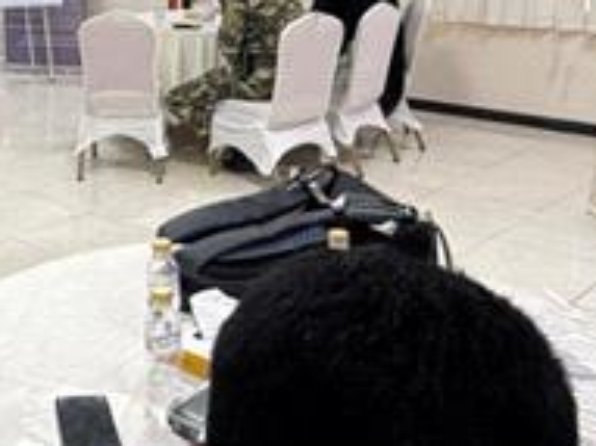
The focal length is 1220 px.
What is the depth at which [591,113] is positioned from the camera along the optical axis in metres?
7.54

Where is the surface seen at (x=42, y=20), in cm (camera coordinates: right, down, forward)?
(-212, -168, 993)

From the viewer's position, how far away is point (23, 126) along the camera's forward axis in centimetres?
764

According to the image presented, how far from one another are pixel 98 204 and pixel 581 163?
8.72ft

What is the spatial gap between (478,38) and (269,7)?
224cm

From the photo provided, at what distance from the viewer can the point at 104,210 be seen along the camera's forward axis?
5.53 meters

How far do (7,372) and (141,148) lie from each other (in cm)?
526

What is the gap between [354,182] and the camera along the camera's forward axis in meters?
2.29

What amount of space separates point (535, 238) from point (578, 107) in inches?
99.5

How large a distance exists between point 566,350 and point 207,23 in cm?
526

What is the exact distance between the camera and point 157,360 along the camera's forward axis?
182 centimetres

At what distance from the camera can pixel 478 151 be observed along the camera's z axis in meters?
7.11

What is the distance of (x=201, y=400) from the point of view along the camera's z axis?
5.38ft

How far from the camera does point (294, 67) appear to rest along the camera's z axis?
582 cm

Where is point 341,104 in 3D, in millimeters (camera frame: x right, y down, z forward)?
(195, -604, 6433)

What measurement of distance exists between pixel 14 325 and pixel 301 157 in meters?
4.74

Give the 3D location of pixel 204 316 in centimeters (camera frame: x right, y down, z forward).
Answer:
(-15, 15, 192)

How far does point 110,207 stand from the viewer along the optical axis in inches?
220
